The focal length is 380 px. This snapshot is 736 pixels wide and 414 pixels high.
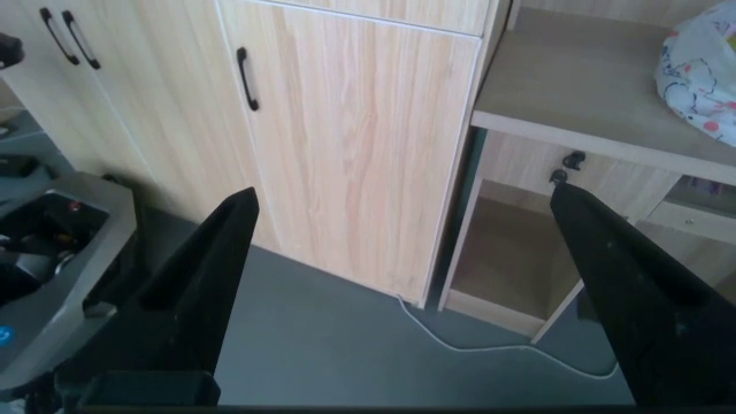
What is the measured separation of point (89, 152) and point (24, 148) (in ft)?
1.854

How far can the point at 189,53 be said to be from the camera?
715 mm

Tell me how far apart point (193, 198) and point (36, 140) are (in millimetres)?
903

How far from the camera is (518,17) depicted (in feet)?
2.630

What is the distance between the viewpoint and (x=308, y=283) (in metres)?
1.161

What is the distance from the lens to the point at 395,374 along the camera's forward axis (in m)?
1.005

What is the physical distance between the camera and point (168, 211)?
1215 millimetres

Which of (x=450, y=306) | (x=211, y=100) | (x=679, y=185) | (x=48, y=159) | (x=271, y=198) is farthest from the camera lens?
(x=48, y=159)

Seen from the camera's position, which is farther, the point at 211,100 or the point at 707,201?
the point at 211,100

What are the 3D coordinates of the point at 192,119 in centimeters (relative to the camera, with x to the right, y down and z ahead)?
(-39.3, -22.8, 84.4)

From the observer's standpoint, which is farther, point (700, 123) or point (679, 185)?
point (679, 185)

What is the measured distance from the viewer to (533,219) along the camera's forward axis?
1.170 m

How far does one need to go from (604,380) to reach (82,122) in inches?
62.26

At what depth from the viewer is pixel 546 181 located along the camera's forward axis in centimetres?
64.2

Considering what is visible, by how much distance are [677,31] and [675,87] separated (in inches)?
5.17

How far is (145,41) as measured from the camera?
737 millimetres

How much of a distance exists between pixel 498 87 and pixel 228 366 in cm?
93.2

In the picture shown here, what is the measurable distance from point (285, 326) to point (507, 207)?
0.769 metres

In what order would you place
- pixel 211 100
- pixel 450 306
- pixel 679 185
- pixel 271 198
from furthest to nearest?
pixel 450 306 → pixel 271 198 → pixel 211 100 → pixel 679 185

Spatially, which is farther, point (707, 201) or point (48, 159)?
point (48, 159)

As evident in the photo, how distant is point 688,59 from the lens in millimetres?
564

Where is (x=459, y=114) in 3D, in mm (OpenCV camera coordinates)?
(149, -171, 608)

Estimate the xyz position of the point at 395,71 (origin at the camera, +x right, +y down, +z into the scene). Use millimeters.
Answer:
(44, -235, 595)
